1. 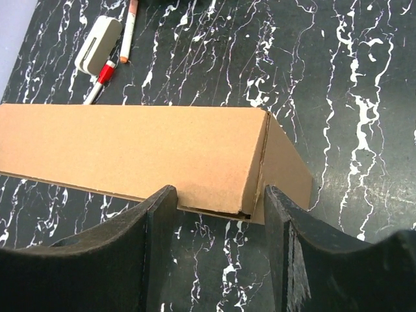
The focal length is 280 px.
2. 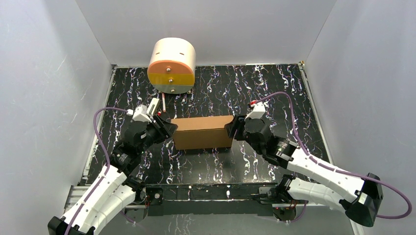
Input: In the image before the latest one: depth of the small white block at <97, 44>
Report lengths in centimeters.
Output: 48.9 cm
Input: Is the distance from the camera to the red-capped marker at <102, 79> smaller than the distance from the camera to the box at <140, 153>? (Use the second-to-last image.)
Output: no
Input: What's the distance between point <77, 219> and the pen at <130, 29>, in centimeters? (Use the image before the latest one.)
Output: 32.3 cm
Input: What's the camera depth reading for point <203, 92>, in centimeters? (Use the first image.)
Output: 40.1 cm
